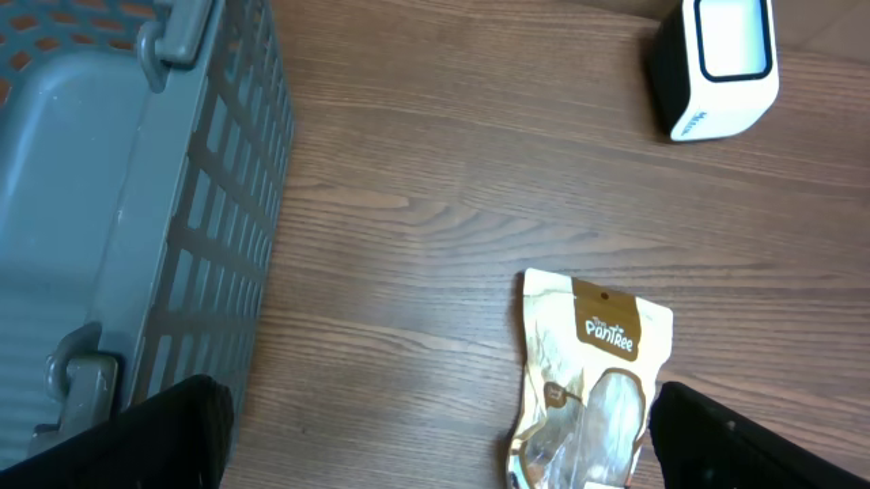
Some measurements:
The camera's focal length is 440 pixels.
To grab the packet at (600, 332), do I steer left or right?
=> right
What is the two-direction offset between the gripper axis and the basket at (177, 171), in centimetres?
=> left: 9.1 centimetres and up: 2.8 centimetres
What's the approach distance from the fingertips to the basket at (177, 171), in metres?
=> 0.080 metres
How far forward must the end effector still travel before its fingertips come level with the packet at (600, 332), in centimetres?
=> 23.1 centimetres
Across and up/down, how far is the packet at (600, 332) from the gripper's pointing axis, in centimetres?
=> right: 13.7 centimetres and down: 15.7 centimetres
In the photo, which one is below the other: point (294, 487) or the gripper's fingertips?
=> point (294, 487)
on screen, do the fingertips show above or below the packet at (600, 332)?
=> below
